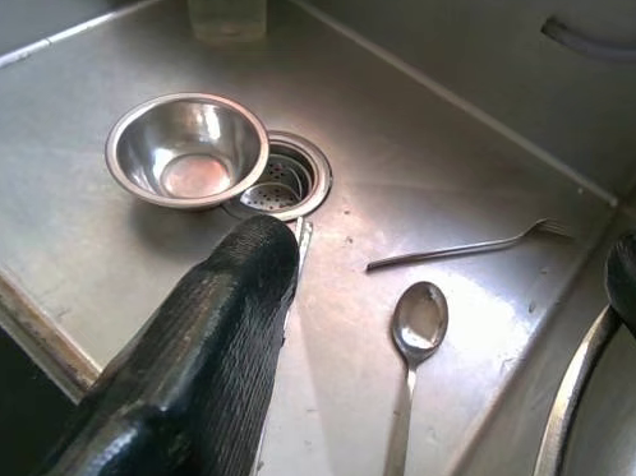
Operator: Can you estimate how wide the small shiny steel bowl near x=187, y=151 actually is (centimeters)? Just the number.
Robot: 12
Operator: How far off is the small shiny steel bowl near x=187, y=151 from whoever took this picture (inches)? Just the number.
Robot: 17
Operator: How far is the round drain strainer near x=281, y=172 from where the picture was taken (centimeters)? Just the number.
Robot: 46
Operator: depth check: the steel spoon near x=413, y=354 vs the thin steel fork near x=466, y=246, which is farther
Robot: thin steel fork
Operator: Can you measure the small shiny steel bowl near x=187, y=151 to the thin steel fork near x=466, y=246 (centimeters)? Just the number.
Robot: 25
